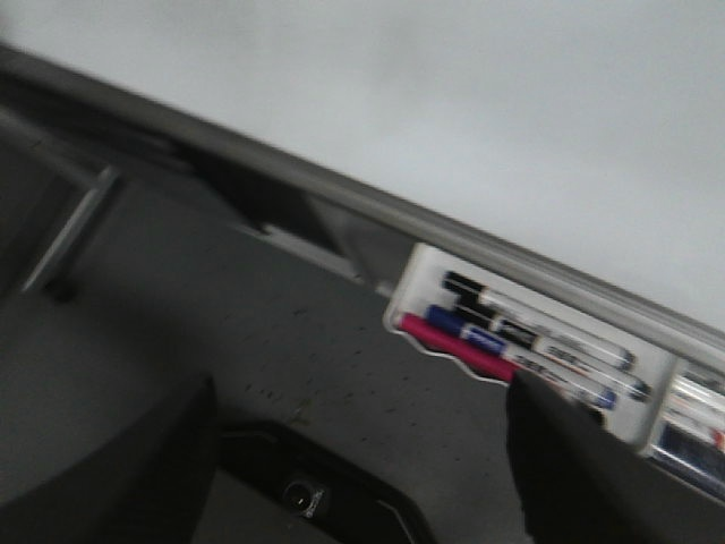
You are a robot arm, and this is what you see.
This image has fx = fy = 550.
Operator: What depth would a depth sensor at the camera report for pixel x=436, y=19? A rough figure will do.
Robot: That's 243 millimetres.
Operator: Pixel x=315, y=133 from pixel x=436, y=19, distance? A rough figure will do.
Robot: About 91 millimetres, straight-line.
Operator: Quick one: depth of pixel x=171, y=223? A rough figure will do.
Robot: Roughly 1298 millimetres.
Operator: Is pixel x=675, y=330 farther from the camera than pixel x=315, y=133, or is it the other way around?
Robot: Pixel x=315, y=133, it's more distant.
Operator: delta depth pixel x=118, y=406 vs pixel x=556, y=50? A rough figure will do.
Robot: About 969 millimetres.
